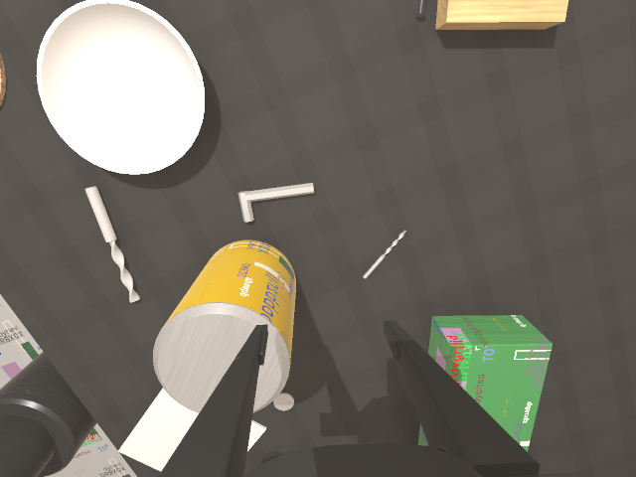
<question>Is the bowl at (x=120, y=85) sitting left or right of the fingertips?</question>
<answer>left</answer>
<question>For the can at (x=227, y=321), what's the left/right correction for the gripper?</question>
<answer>4.9cm left</answer>
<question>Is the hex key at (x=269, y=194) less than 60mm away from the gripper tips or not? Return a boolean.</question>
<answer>false</answer>
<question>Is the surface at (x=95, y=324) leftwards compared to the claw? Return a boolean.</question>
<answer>true</answer>
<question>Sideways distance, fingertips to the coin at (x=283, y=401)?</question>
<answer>2.9cm left</answer>
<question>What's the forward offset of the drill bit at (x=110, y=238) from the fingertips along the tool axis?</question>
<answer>12.5cm</answer>
